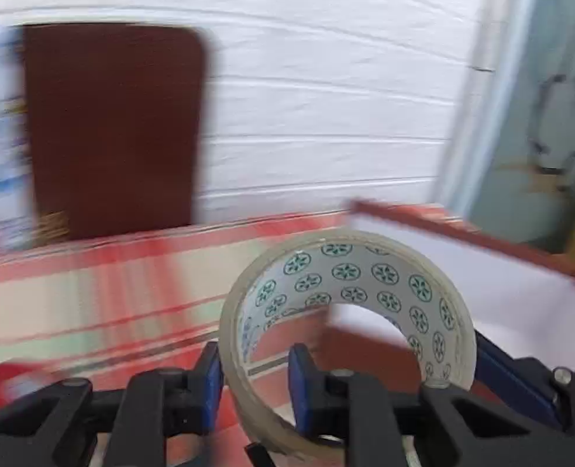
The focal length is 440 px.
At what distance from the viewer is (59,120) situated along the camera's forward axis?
1.232ft

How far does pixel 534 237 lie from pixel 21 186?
1283 mm

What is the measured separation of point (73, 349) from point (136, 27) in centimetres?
30.3

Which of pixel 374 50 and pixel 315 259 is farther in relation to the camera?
pixel 374 50

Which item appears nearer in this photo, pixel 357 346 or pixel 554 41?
pixel 357 346

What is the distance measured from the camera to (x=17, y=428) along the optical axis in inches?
2.75

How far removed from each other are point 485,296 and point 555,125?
729mm

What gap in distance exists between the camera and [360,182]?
2.226ft

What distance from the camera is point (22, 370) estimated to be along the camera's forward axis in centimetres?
26.3

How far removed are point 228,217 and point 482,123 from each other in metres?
0.495

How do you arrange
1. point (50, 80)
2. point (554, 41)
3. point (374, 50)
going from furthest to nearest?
point (554, 41)
point (374, 50)
point (50, 80)

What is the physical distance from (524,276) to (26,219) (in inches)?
20.91

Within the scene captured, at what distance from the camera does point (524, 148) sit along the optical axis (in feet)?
2.856

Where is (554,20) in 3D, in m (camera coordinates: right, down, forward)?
(0.557, -0.441, 0.702)

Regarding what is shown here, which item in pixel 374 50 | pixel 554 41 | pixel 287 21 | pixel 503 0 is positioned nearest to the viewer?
pixel 287 21

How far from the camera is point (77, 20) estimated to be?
34.9 centimetres

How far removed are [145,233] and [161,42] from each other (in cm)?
21.1

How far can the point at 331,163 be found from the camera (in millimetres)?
627

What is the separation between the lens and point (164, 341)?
349mm

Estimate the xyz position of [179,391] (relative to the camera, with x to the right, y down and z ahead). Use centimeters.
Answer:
(-2.5, 3.7, 9.6)

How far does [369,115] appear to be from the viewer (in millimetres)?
618

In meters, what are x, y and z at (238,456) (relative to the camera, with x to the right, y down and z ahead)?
(-0.032, 0.156, 0.277)
